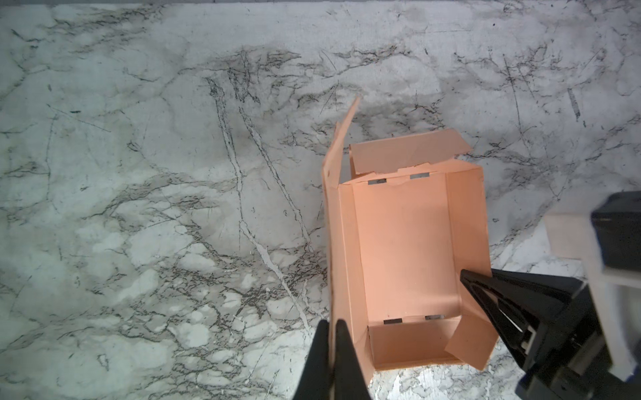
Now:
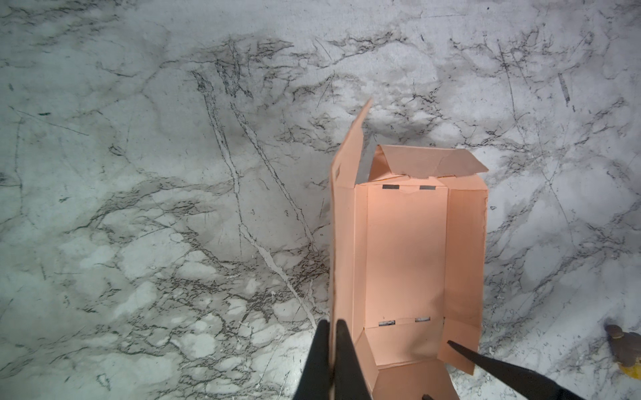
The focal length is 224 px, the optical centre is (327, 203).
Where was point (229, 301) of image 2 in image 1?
[225, 294]
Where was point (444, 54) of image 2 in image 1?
[448, 67]
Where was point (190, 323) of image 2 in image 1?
[187, 313]
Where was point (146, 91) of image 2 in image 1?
[164, 94]
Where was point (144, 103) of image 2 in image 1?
[161, 105]
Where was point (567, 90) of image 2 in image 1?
[577, 105]
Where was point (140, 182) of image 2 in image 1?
[152, 176]
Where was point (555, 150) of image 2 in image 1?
[564, 165]
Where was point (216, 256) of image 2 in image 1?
[216, 249]
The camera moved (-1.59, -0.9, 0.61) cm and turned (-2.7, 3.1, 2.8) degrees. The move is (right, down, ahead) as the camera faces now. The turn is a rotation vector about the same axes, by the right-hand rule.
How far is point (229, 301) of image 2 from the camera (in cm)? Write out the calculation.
Match in image 1: (225, 294)
Lens distortion: small
Without the rotation = (225, 294) rotated by (2.7, -3.1, -2.8) degrees = (216, 289)
Parallax in x = 216 - 229 = -13 px
Pixels from centre = 216 - 327 = -111 px
Depth = (focal length * move right - pixels from centre * move ahead) / parallax = (224 * (-1.59) - (-111) * 0.61) / (-13) = (-356.16 - (-67.71)) / (-13) = -288.45 / (-13) = 22.2 cm
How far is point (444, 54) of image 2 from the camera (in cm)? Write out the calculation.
Match in image 1: (448, 67)
Lens distortion: small, but non-square pixels can throw off triangulation
Estimated depth ≈ 27.9 cm
